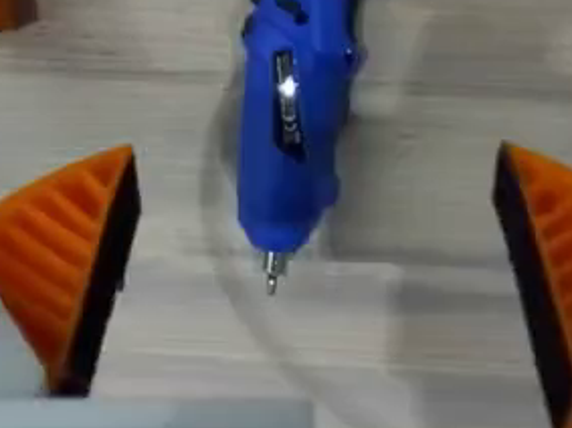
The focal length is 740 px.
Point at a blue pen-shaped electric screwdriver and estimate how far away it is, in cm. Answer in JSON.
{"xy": [298, 39], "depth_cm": 32.8}
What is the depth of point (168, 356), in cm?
39.4
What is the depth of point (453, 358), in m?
0.388
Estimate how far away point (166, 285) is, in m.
0.389
